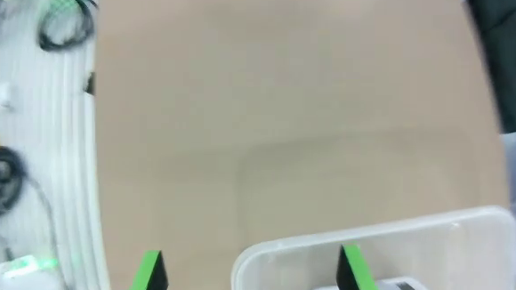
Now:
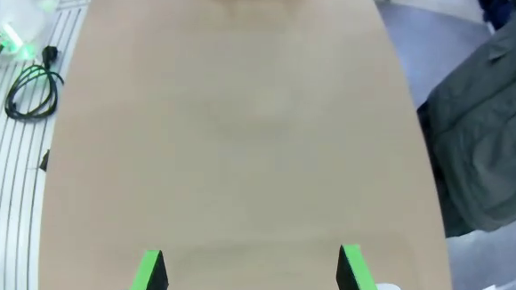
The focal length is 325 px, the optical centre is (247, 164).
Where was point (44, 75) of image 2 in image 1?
[75, 3]
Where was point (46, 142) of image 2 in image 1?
[89, 66]
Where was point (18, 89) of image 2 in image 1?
[50, 22]
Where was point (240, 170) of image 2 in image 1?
[295, 65]
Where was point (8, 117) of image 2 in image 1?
[44, 52]
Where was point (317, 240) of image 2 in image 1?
[377, 133]
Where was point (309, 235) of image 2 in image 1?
[369, 128]
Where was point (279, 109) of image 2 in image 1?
[329, 2]
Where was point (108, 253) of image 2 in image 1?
[170, 164]
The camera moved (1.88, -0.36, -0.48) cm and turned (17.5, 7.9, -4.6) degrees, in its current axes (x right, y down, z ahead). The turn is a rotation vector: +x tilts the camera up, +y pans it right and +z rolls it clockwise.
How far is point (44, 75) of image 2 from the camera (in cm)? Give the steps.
Same point in image 1: (75, 3)
Lens distortion: too large to triangulate
Depth ≈ 63.8 cm
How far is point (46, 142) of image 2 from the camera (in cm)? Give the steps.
Same point in image 1: (89, 66)
Lens distortion: too large to triangulate
Depth ≈ 58.3 cm
